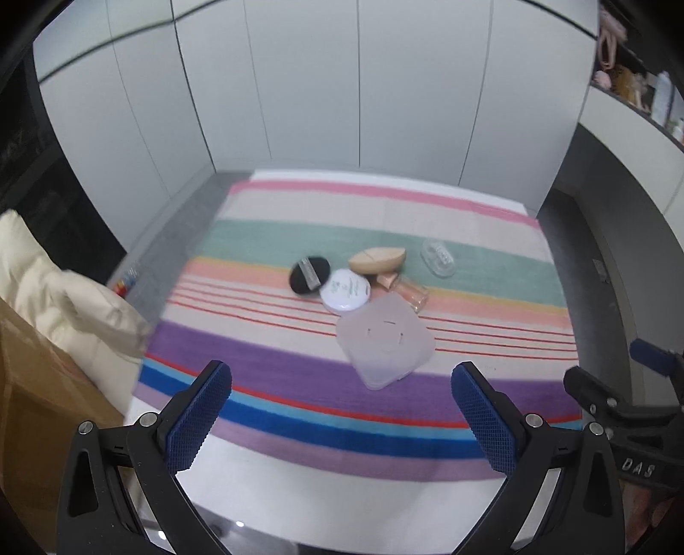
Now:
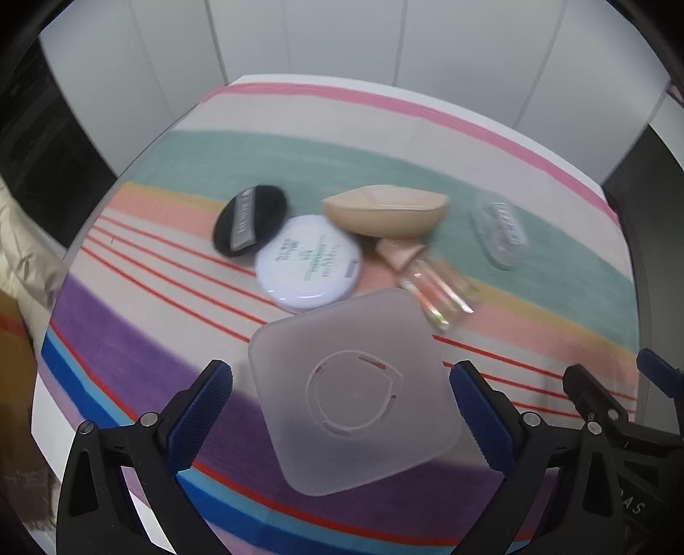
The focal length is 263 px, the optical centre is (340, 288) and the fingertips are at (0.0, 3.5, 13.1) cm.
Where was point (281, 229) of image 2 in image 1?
[329, 277]
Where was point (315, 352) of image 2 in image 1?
[364, 324]
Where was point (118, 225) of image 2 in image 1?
[208, 286]
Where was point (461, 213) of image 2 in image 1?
[417, 253]
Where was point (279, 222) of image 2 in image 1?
[328, 274]
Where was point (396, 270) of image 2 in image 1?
[387, 288]
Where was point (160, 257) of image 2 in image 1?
[255, 301]
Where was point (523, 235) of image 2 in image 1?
[452, 257]
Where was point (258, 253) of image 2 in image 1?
[320, 290]
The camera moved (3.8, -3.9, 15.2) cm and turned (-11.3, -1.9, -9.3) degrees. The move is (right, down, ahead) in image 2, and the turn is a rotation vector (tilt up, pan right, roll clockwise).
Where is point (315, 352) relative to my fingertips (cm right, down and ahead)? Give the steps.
Match in image 1: (364, 324)
Lens distortion: small
Without the rotation = (364, 324) rotated by (11.3, 1.9, 9.3) degrees = (371, 276)
Parallax in y = 276 - 352 = -76 px
Pixels from centre = 276 - 288 = -12 px
Depth = (focal length * move down - pixels from centre * move ahead) / parallax = (263 * (-3.9) - (-12) * 15.2) / (-76) = (-1025.7 - (-182.4)) / (-76) = -843.3 / (-76) = 11.1 cm
Right of the camera = (x - centre x) * depth / focal length = (315 - 340) * 11.1 / 263 = -1.1 cm
Down from the camera = (y - centre y) * depth / focal length = (352 - 288) * 11.1 / 263 = 2.7 cm
From the fingertips = (right, down, depth) - fingertips = (-1.1, 2.7, 11.1) - (0.0, 3.5, 13.1) = (-1.1, -0.8, -2.0) cm
If I closed now, would that point be between the fingertips? maybe
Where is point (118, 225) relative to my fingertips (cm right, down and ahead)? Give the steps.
Match in image 1: (208, 286)
Lens distortion: too large to triangulate
Depth ~ 16.5 cm
Right of the camera ~ -19.7 cm
Down from the camera ~ -5.6 cm
From the fingertips = (right, down, depth) - fingertips = (-19.7, -5.6, 16.5) - (0.0, 3.5, 13.1) = (-19.7, -9.1, 3.4) cm
If I closed now, would that point be between the fingertips? no
